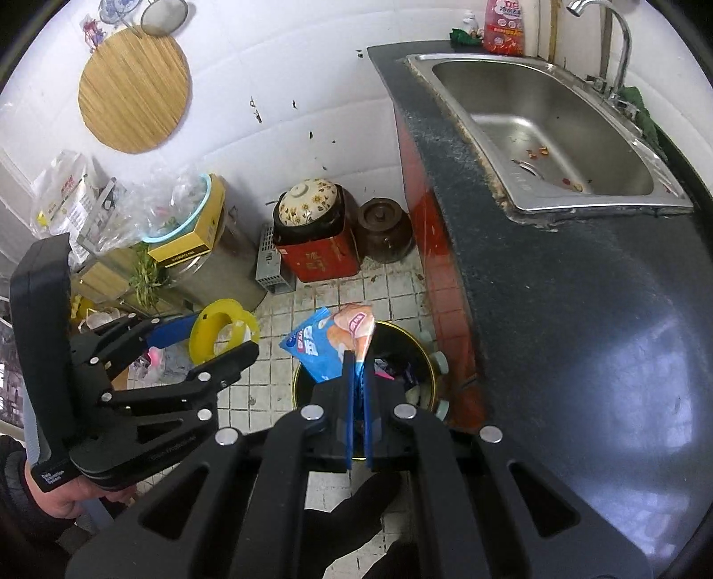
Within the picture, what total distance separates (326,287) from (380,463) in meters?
1.024

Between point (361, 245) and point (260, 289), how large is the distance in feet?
1.473

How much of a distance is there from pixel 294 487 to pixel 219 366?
0.355ft

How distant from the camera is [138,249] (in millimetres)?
726

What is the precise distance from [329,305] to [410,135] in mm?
818

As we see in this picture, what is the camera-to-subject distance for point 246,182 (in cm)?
91.5

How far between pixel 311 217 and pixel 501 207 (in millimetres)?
698

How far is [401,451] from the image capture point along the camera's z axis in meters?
0.067

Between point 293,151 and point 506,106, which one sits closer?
point 506,106

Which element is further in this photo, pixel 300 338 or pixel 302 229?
pixel 302 229

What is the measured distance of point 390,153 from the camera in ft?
2.809

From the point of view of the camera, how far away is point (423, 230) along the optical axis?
2.235 ft

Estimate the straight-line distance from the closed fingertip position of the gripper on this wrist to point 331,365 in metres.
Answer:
0.017

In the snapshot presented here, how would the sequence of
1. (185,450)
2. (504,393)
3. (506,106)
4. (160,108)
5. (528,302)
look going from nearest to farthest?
(185,450), (504,393), (528,302), (506,106), (160,108)

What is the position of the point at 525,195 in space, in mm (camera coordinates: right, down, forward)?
(149, -86, 198)

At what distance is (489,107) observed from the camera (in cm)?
46.8

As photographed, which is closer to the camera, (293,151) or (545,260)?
(545,260)

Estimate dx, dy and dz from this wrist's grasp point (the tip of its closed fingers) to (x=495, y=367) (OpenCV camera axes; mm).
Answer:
(89, 12, 29)

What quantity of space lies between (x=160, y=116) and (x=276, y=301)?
2.798 feet

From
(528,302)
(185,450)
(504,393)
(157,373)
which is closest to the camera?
(185,450)

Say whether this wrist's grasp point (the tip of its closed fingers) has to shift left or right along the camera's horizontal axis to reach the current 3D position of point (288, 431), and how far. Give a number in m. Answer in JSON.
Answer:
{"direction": "left", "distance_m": 0.021}

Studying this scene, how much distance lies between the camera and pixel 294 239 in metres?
0.872

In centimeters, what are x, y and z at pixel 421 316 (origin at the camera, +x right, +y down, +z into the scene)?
(22.7, 8.6, 95.1)

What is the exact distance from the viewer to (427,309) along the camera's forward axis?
958 mm

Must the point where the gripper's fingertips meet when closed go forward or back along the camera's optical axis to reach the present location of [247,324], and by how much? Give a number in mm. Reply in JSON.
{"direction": "forward", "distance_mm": 40}

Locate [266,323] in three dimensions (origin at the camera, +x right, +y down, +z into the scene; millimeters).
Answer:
(-370, 123, 1063)

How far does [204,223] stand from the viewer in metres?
0.732
